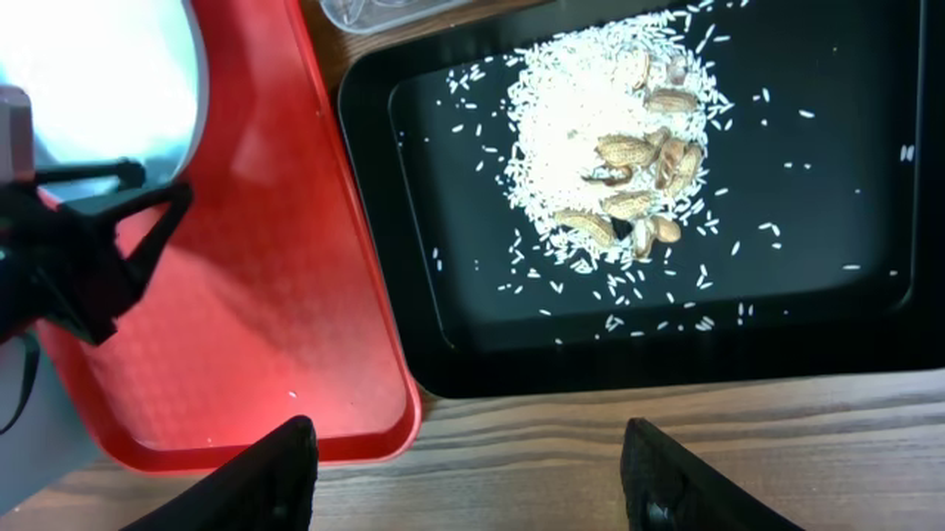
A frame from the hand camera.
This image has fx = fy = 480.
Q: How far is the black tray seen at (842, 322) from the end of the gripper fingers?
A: Estimated at 24.4 cm.
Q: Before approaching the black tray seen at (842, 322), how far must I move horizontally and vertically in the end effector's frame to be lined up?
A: It's 19.2 cm to the right and 5.7 cm down in the gripper's frame.
